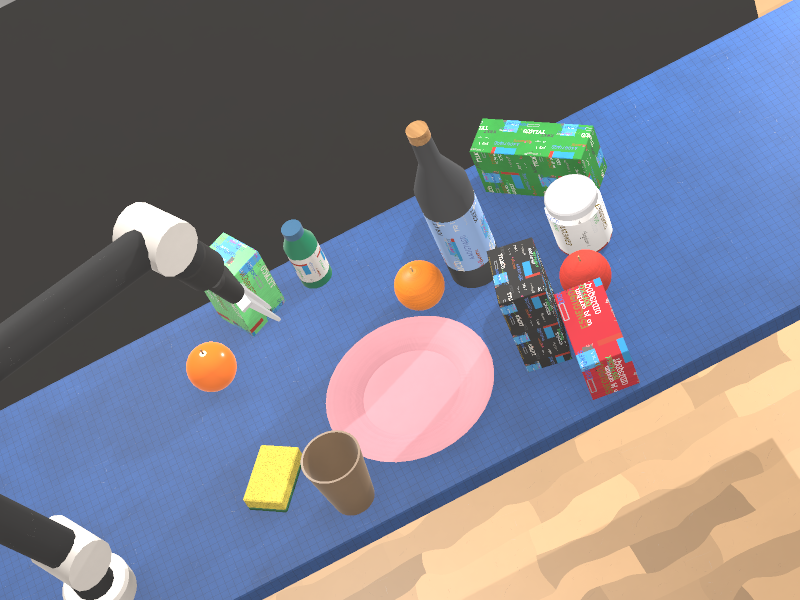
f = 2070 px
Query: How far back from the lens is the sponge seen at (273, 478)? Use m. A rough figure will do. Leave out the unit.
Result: 2.8
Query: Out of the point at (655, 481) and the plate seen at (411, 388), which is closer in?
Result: plate seen at (411, 388)
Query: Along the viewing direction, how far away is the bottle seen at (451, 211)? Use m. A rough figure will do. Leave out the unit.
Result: 2.8
